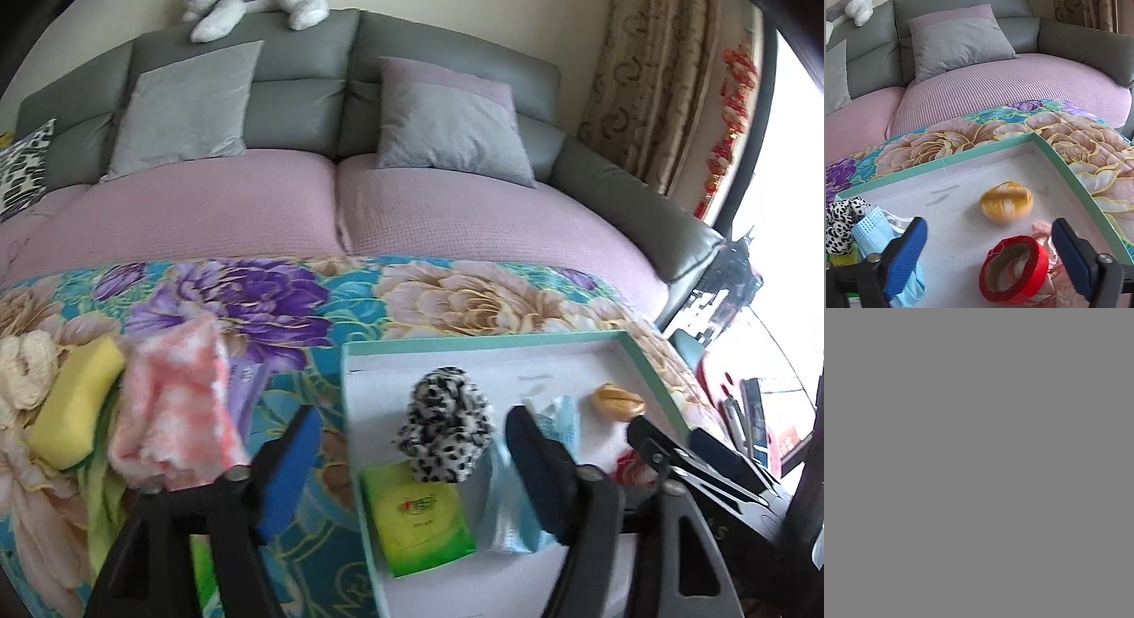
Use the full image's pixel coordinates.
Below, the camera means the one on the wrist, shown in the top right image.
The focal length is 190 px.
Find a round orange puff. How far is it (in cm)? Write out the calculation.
Location: (1006, 201)
Edge pixels: (983, 213), (1031, 191)
Size in the image = sqrt((1031 - 983)^2 + (213 - 191)^2) = 53 px
True size ≈ 5.2 cm
Depth = focal length * true size / size in the image = 190 * 5.2 / 53 = 18.6 cm
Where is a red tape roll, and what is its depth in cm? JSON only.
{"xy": [1013, 267], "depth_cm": 13.8}
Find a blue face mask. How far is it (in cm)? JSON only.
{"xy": [882, 234], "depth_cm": 12.1}
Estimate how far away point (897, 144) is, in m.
0.32
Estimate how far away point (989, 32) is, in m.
0.63
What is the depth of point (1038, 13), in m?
1.04
